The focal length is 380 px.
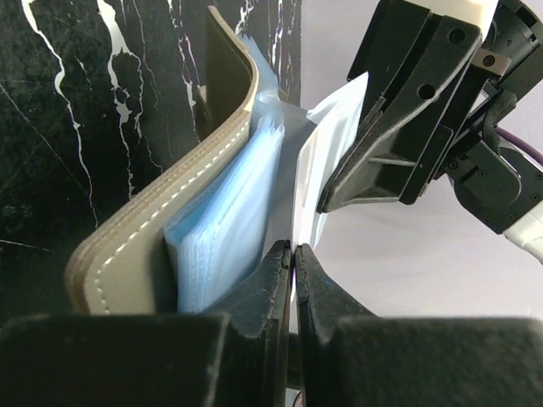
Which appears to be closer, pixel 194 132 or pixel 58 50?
pixel 58 50

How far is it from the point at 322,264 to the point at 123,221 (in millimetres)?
660

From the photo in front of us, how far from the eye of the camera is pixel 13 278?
12.8cm

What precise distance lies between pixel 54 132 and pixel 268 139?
0.076 metres

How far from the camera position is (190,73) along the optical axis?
22.8cm

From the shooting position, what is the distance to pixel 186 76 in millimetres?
224

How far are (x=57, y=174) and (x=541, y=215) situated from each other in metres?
0.317

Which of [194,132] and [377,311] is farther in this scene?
[377,311]

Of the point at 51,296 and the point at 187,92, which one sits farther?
the point at 187,92

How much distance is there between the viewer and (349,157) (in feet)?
0.553

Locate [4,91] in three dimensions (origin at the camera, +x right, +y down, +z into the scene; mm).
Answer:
(-80, -34, 118)

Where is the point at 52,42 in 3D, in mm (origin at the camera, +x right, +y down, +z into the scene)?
(-74, -55, 133)

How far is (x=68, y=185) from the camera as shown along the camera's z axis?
0.479 ft

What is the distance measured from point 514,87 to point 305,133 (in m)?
0.211

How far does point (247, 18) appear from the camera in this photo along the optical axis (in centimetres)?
30.8

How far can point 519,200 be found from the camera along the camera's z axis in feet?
0.912

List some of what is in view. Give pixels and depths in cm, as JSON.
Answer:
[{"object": "holder", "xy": [152, 228], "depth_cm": 9.2}]

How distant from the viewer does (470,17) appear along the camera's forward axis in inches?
7.40
